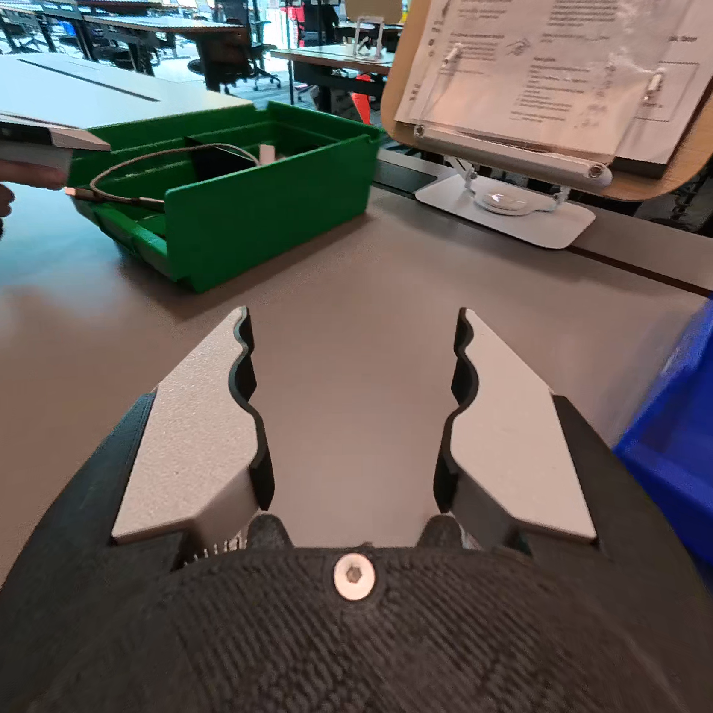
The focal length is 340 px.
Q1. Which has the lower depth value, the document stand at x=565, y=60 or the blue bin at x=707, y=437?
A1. the blue bin

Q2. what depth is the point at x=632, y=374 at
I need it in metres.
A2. 0.285 metres

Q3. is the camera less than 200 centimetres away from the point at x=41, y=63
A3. yes

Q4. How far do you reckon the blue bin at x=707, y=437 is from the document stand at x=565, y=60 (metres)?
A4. 0.359 metres

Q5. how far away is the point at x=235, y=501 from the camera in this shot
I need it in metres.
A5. 0.069 metres

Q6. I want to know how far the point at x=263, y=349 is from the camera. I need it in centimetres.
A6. 28.5 centimetres

